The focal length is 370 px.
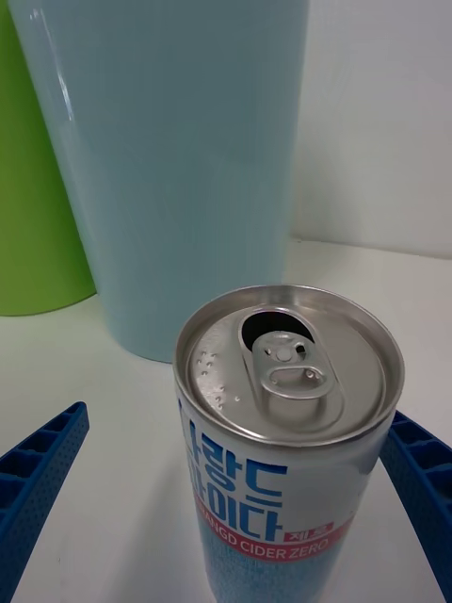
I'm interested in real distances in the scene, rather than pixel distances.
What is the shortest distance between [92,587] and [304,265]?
0.302 metres

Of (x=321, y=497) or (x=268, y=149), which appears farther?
(x=268, y=149)

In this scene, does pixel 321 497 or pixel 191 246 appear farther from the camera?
pixel 191 246

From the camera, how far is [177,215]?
19.6cm

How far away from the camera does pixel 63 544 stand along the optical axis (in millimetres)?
174

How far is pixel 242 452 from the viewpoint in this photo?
7.0 centimetres

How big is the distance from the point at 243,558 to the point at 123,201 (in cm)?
16.6

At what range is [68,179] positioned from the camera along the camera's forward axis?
21.4cm

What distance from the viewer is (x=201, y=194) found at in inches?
7.54

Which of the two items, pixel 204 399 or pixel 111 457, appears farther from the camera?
pixel 111 457

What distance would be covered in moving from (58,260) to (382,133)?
305mm

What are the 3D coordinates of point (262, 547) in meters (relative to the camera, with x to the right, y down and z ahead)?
(0.010, 0.061, 0.092)

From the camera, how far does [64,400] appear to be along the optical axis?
0.797 feet

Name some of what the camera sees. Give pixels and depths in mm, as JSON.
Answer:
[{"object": "blue bin", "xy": [178, 159], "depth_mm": 179}, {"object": "can", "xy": [282, 443], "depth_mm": 67}]

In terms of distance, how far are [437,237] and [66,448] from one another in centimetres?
38.1

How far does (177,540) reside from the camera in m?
0.173

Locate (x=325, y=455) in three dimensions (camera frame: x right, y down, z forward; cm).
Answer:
(1.9, 2.8, 6.9)

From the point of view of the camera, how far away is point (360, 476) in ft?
0.266
